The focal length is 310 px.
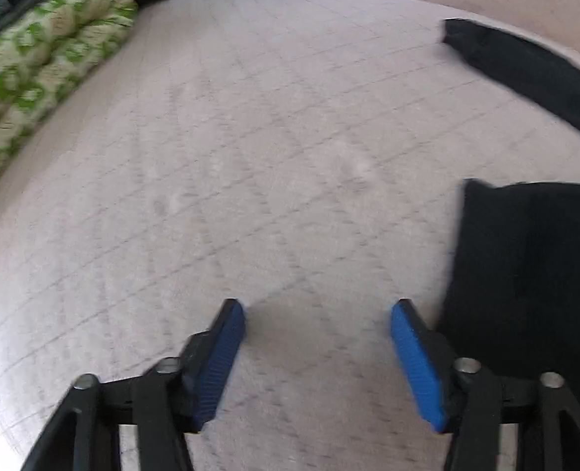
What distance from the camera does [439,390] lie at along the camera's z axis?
0.207ft

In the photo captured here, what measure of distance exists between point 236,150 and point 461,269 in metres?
0.147

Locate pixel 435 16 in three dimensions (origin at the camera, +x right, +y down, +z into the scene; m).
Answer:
(0.194, -0.302, 0.304)

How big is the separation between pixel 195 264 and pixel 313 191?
7.3 cm

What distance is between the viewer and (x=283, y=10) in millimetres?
326

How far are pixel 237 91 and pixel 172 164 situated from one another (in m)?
0.086

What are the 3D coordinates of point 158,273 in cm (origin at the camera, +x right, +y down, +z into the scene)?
(-6.7, 2.0, 14.5)

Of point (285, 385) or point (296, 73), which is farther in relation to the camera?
point (296, 73)

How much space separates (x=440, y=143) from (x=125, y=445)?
0.791 feet

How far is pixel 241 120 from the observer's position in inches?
8.04

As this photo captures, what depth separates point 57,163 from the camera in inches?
8.25

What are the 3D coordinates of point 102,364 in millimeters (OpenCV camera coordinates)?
(-93, 63, 119)

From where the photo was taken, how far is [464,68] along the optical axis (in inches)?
8.88

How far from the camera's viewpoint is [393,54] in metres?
0.241

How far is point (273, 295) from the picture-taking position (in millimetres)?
135

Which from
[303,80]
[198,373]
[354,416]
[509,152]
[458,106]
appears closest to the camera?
[198,373]

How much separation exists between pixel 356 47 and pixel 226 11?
0.771 ft

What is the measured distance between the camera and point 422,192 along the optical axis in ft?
0.520

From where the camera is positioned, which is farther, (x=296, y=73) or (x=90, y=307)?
(x=296, y=73)

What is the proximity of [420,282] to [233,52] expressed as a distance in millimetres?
274

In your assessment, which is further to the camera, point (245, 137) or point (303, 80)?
point (303, 80)

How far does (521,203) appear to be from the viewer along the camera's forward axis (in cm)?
13.1

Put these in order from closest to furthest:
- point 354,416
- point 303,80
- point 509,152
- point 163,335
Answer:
point 354,416 < point 163,335 < point 509,152 < point 303,80
